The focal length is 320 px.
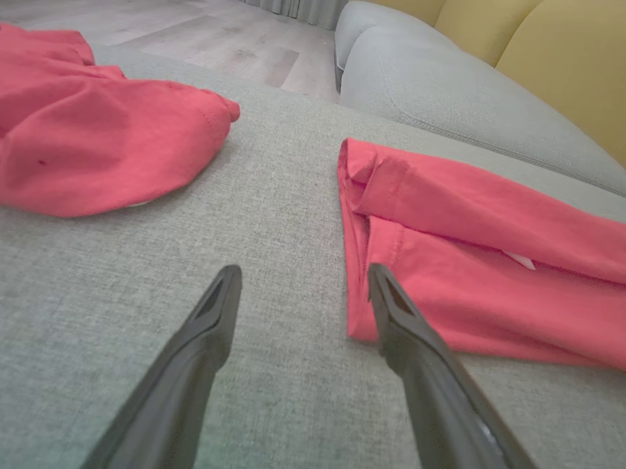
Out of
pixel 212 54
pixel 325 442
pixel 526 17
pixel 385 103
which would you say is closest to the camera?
pixel 325 442

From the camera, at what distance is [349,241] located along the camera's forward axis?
0.510 feet

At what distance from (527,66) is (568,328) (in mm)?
1411

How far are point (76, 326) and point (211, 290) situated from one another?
0.172 ft

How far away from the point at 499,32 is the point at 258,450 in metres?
1.821

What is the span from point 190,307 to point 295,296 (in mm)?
41

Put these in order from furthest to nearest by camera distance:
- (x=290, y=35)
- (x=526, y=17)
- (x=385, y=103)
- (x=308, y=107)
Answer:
1. (x=290, y=35)
2. (x=526, y=17)
3. (x=385, y=103)
4. (x=308, y=107)

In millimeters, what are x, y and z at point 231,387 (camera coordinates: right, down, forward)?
(-26, 49, 99)

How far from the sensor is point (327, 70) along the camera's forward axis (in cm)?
194.0

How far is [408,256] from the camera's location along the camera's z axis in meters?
0.148

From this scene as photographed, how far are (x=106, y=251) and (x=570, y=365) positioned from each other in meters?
0.203

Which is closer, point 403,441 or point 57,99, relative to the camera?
point 403,441

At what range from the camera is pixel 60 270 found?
0.365ft

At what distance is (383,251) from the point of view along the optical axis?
0.143 meters

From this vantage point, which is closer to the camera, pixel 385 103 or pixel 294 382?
pixel 294 382

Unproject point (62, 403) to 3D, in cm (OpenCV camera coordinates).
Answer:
(-7.2, 4.9, 8.5)

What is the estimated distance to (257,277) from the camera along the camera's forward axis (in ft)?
0.430

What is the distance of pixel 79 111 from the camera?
0.131 meters

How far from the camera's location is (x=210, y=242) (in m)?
0.137

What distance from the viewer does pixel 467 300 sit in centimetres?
13.3

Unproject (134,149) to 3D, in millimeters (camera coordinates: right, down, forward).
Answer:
(-81, -39, 143)

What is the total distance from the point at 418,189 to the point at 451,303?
57 mm

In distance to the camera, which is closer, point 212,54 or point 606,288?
point 606,288
